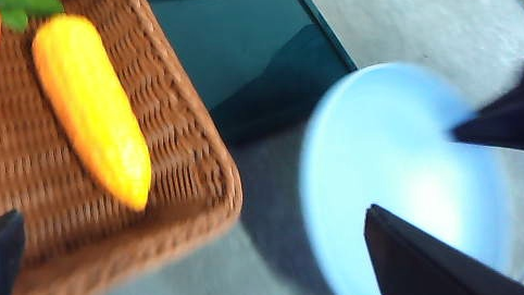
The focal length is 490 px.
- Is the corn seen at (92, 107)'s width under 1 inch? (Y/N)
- N
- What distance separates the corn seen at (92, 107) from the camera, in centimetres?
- 31.4 centimetres
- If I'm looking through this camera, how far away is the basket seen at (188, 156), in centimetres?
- 33.9 centimetres
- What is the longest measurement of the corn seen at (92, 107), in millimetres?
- 141 millimetres
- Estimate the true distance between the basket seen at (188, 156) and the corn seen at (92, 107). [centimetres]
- 7.4 centimetres
